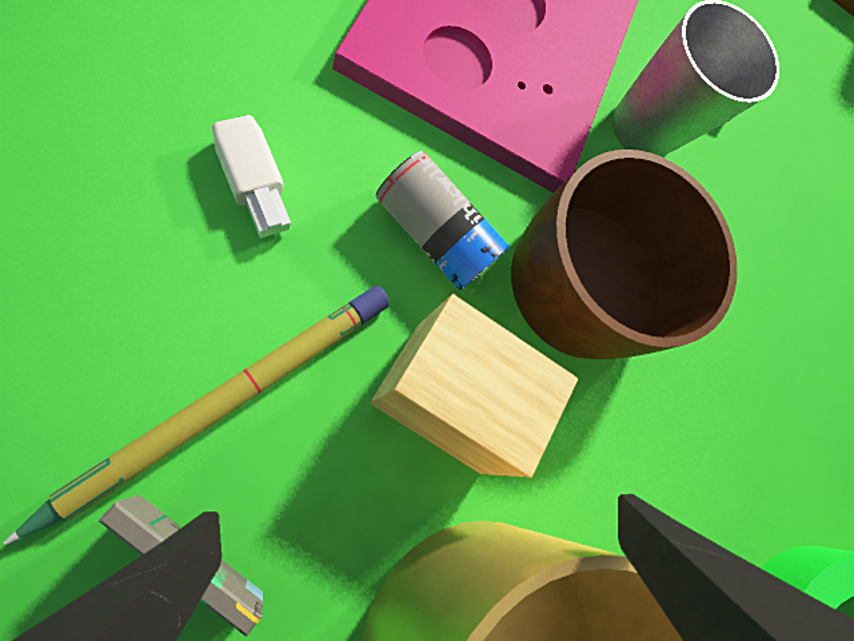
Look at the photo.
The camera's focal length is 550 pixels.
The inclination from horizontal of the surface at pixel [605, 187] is 86°.
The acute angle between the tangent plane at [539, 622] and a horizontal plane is 0°.
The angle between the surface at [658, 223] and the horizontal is 86°.
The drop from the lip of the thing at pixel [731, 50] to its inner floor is 52 millimeters.
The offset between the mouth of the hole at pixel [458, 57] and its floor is 4 millimeters.
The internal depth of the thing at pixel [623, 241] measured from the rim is 39 millimeters.
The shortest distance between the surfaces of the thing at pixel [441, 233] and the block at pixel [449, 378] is 18 millimeters.
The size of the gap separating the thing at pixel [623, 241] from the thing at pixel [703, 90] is 33 millimeters.
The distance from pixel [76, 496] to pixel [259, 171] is 121 millimeters.
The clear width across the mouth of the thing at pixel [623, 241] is 69 millimeters.
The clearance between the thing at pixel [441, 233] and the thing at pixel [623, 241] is 6 millimeters.
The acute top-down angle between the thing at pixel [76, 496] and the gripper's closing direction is 35°.
